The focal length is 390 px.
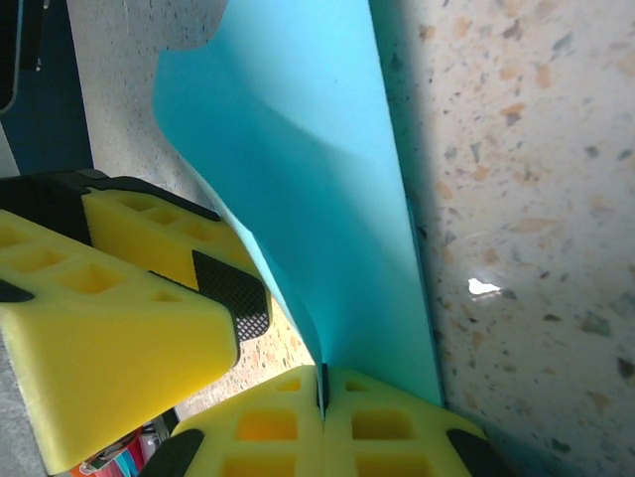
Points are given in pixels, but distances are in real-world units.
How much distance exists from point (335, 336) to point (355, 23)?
66mm

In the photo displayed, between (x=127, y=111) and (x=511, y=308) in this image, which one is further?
(x=127, y=111)

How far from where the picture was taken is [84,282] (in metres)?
0.078

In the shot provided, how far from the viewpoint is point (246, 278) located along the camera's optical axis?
96mm

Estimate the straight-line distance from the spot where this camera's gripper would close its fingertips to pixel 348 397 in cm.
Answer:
2.2

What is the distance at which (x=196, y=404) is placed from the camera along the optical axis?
0.840ft

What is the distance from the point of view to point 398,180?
0.067m

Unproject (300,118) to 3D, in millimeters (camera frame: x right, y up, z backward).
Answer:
(-4, 28, -88)

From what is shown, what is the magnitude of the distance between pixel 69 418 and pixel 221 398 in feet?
0.466

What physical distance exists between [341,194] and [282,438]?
1.92 inches

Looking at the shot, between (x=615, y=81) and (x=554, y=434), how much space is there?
4.7 cm

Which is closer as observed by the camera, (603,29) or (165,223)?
(603,29)

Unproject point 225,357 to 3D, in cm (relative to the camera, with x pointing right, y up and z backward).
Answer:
(-2.0, -2.4, -8.3)

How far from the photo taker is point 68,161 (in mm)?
546

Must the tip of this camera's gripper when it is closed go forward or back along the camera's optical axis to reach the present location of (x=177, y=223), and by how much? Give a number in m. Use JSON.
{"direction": "forward", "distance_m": 0.019}

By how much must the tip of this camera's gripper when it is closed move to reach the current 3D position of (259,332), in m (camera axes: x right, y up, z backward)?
(-0.017, 0.011, -0.008)

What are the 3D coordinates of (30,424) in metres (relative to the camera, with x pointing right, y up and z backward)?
(-0.051, -0.032, -0.067)

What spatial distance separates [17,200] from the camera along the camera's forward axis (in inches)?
4.37

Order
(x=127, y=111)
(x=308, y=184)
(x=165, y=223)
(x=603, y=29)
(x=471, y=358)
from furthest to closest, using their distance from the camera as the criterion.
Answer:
(x=127, y=111)
(x=165, y=223)
(x=308, y=184)
(x=471, y=358)
(x=603, y=29)

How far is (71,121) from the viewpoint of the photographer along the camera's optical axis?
0.528 metres

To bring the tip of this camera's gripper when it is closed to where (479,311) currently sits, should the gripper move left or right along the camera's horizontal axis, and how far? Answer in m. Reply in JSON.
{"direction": "right", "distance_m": 0.024}

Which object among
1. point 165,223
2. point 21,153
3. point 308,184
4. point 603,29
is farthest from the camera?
point 21,153

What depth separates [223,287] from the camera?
0.100 meters

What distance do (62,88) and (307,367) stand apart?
1.926 feet

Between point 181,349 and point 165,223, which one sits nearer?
point 181,349

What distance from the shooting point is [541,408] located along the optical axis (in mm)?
56
